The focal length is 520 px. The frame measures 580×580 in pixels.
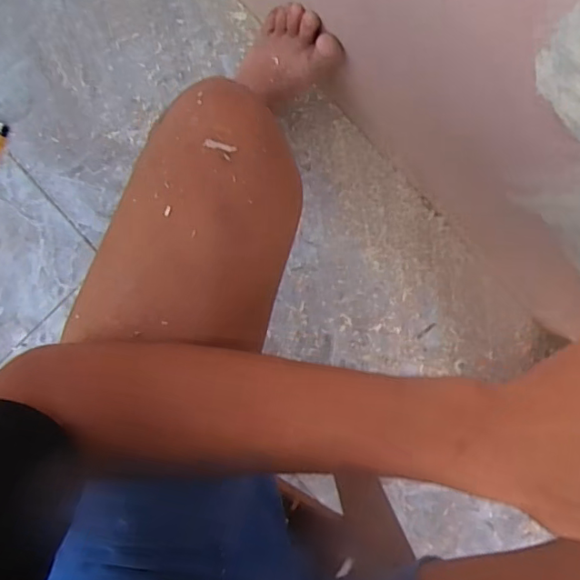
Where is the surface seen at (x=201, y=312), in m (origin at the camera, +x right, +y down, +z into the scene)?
(-0.052, 0.013, 0.299)

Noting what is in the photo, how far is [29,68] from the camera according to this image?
0.773 metres

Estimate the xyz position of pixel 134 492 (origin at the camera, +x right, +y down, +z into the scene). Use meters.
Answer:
(-0.101, 0.131, 0.324)

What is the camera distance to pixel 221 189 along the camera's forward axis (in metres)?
0.285

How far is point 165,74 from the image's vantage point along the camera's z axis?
778 mm

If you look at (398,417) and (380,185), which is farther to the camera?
(380,185)

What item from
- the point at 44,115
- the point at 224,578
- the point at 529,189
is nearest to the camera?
the point at 224,578

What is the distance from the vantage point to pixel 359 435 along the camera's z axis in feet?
0.872

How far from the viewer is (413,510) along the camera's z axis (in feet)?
2.624

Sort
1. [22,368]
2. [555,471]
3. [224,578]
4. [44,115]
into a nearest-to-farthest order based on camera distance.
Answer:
[555,471] → [22,368] → [224,578] → [44,115]

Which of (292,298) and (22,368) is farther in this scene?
(292,298)

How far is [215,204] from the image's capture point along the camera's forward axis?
286 mm

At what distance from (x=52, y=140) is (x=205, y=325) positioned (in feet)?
2.040

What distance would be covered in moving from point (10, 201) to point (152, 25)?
0.347 m

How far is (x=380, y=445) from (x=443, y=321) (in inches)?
22.13

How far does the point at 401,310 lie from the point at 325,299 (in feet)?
0.361

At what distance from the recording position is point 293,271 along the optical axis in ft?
2.568

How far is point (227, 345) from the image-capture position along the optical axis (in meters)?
0.317

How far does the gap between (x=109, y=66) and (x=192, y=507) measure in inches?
26.39

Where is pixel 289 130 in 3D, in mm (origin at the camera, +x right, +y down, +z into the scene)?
(-4, -231, 777)

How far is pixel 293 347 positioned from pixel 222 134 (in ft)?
1.762

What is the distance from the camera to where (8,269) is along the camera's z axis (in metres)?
0.781
